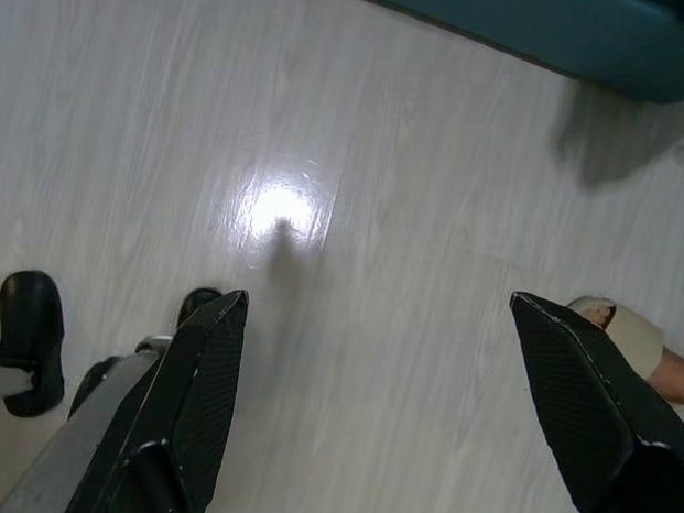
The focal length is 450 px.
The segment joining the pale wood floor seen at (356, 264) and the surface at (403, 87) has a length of 258 millimetres.
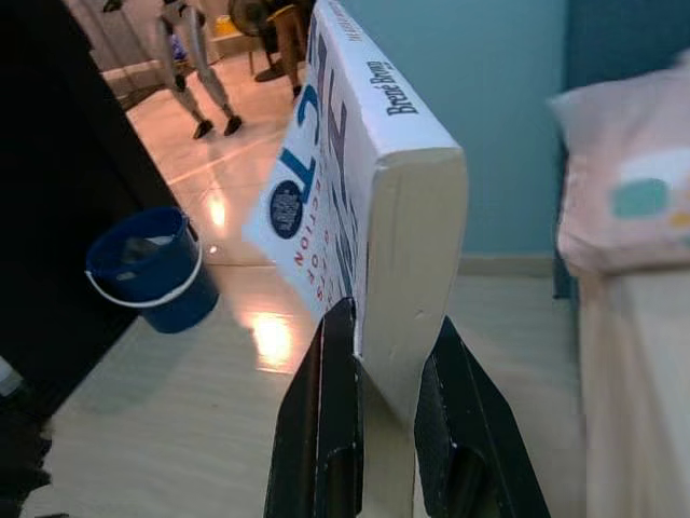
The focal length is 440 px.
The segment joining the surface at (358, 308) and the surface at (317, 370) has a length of 13 millimetres.
